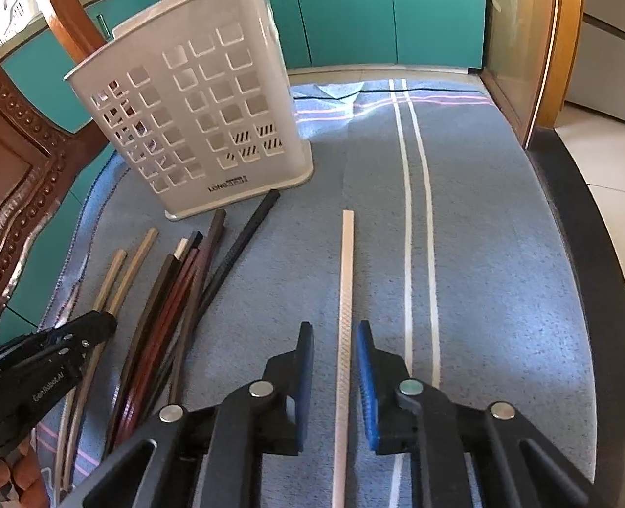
- How distant is the spot at pixel (202, 256) from the spot at pixel (166, 127) in metres? Reply in plain English.
- The spot at pixel (166, 127) and the spot at pixel (202, 256) are 0.096 m apart.
- In this picture, how far from the camera is the spot at pixel (358, 140) in metres? Reply in plain English.
- Relative to the camera, the spot at pixel (358, 140) sits at a depth of 0.239 m.
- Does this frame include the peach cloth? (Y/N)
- N
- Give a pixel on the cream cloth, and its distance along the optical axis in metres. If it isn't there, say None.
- None
- From where this photo was taken, how far away is the blue cloth at (488, 230) in metres? Reply in plain English. If it isn't there, say None.
- From the lens, the blue cloth at (488, 230) is about 0.161 m away.
